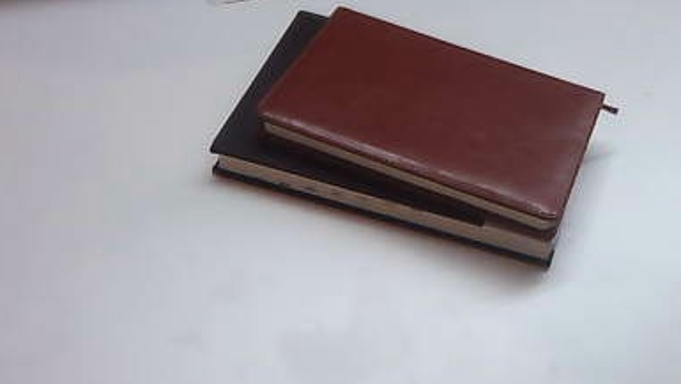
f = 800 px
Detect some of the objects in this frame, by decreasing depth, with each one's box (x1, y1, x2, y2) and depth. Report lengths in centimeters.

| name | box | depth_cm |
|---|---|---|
| brown leather notebook | [260, 9, 603, 230] | 55.8 |
| black notebook | [210, 12, 555, 264] | 55.3 |

